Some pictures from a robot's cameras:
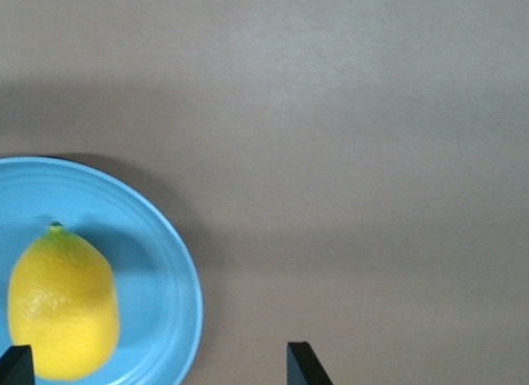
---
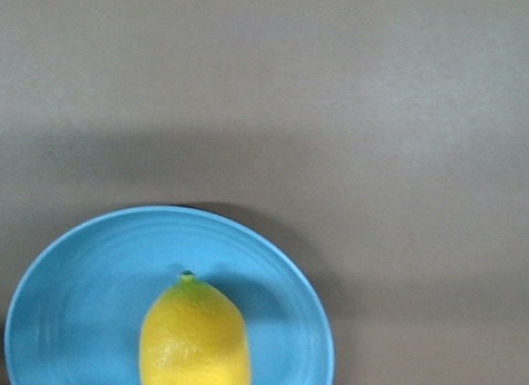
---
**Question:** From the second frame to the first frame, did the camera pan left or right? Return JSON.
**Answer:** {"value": "right"}

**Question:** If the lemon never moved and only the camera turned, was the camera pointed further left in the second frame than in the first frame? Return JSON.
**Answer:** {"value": "yes"}

